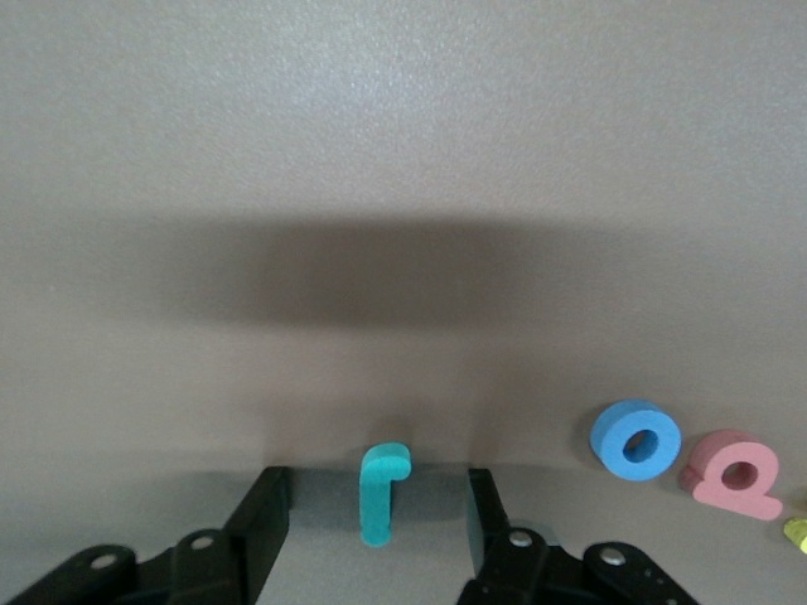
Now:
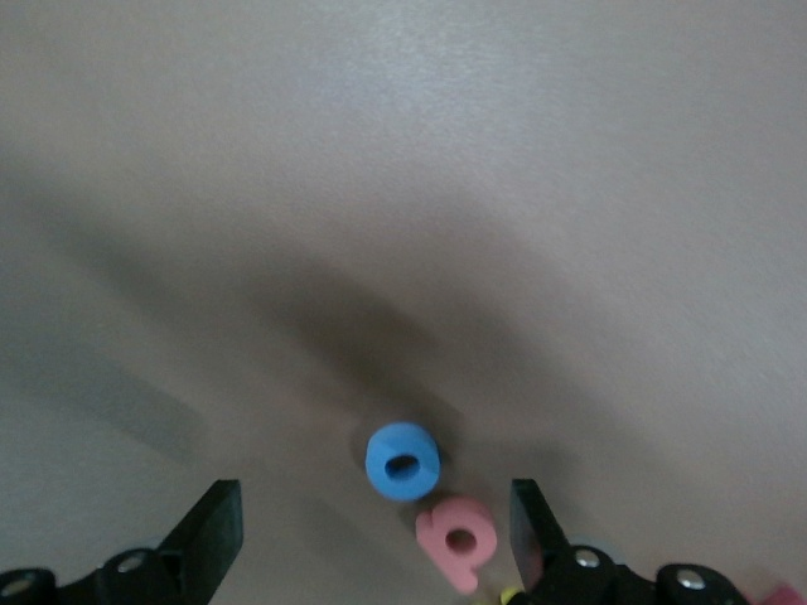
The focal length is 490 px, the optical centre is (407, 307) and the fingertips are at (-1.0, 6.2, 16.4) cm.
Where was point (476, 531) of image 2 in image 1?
[748, 458]
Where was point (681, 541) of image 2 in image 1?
out of view
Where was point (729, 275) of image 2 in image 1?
out of view
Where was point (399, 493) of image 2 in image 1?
[652, 469]
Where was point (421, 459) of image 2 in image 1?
[652, 427]
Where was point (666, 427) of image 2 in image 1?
out of view
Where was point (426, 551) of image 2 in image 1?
[710, 502]
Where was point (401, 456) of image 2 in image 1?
[632, 437]
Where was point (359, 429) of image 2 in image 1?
[574, 437]
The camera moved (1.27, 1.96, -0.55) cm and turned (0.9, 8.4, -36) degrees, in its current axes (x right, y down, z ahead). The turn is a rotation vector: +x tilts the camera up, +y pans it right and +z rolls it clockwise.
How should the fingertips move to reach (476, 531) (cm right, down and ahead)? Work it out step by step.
In image 1: (748, 458)
Lens distortion: small
With the camera's turn undone = (748, 458) rotated by (-0.9, -8.4, 36) degrees = (515, 596)
Disparity in y = 596 - 531 = 65 px
Pixels from centre = 596 - 307 = 289 px
Depth = (focal length * move down - pixels from centre * move ahead) / disparity = (490 * 1.96 - 289 * (-0.55)) / 65 = (960.4 - (-158.95)) / 65 = 1119.35 / 65 = 17.2 cm
Right of the camera = (x - centre x) * depth / focal length = (476 - 407) * 17.2 / 490 = 2.4 cm
Down from the camera = (y - centre y) * depth / focal length = (531 - 307) * 17.2 / 490 = 7.9 cm
Offset = (right, down, depth) - fingertips = (2.4, 7.9, 17.2) - (-1.0, 6.2, 16.4) = (3.4, 1.7, 0.8) cm
Between the fingers? no
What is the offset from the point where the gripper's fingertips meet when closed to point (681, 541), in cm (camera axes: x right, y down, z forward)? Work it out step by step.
In image 1: out of view, so can't triangulate
Estimated depth ≈ 17.6 cm
Right of the camera ≈ 10.0 cm
Down from the camera ≈ 8.5 cm
Offset = (right, down, depth) - fingertips = (10.0, 8.5, 17.6) - (-1.0, 6.2, 16.4) = (11.0, 2.3, 1.2) cm
Between the fingers? no
